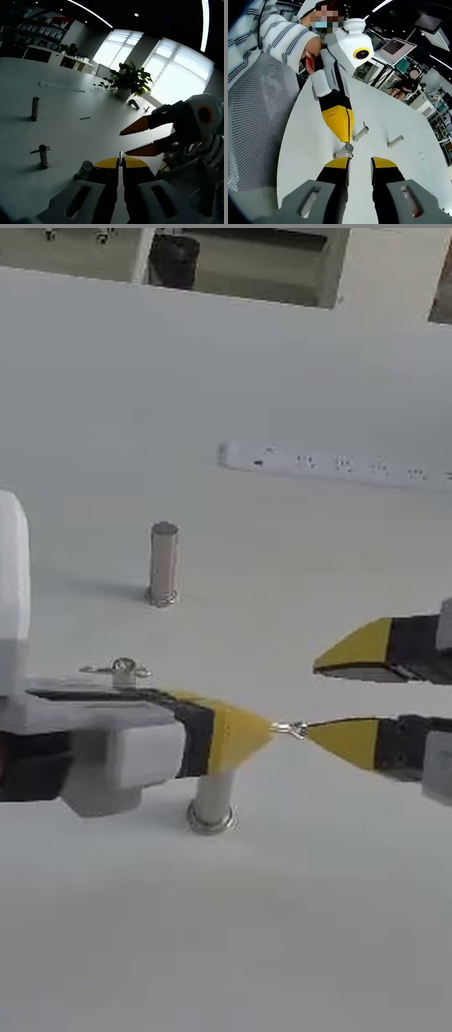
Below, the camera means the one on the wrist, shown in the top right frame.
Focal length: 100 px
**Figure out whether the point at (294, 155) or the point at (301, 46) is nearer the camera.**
The point at (301, 46).

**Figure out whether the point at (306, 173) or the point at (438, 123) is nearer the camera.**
The point at (306, 173).

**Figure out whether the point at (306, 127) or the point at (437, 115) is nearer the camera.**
The point at (306, 127).

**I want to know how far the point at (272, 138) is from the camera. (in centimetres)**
20.0 cm.

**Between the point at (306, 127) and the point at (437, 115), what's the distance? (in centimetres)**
560.9 cm.

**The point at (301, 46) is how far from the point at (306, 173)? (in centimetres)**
24.0 cm.

